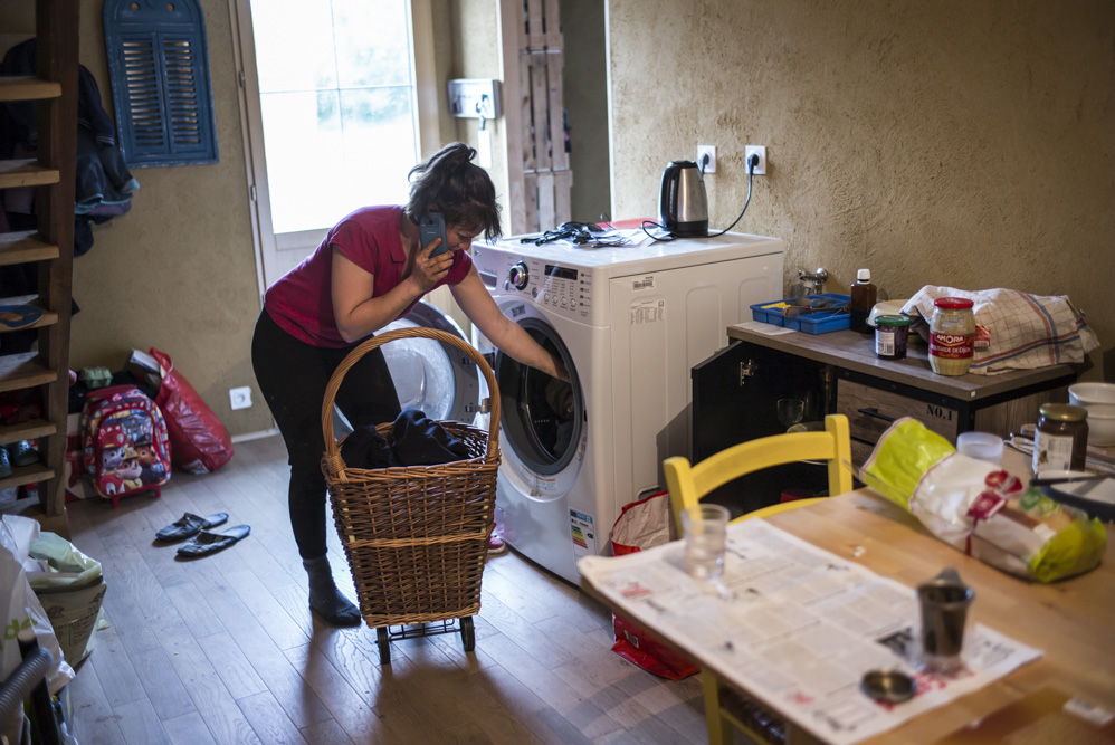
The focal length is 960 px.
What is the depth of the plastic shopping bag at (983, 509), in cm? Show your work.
Opposite edges: (875, 447), (1092, 569)
Real span ≈ 35.3 cm
Span in pixels = √((1092 − 875)² + (569 − 447)²) = 249 px
Distance from the camera = focal length × real span / span in pixels = 960 × 35.3 / 249 = 136.1 cm
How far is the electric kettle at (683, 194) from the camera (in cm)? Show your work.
Opposite edges: (683, 160), (683, 236)
Real span ≈ 23.0 cm
Span in pixels = 236 − 160 = 76 px
Distance from the camera = focal length × real span / span in pixels = 960 × 23.0 / 76 = 290.5 cm
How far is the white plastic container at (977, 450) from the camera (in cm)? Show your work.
Opposite edges: (957, 438), (1003, 452)
Real span ≈ 8.0 cm
Span in pixels = √((1003 − 957)² + (452 − 438)²) = 48 px
Distance from the camera = focal length × real span / span in pixels = 960 × 8.0 / 48 = 160.0 cm
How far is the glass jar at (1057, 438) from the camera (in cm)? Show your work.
Opposite edges: (1060, 403), (1060, 470)
Real span ≈ 10.9 cm
Span in pixels = 470 − 403 = 67 px
Distance from the camera = focal length × real span / span in pixels = 960 × 10.9 / 67 = 156.2 cm
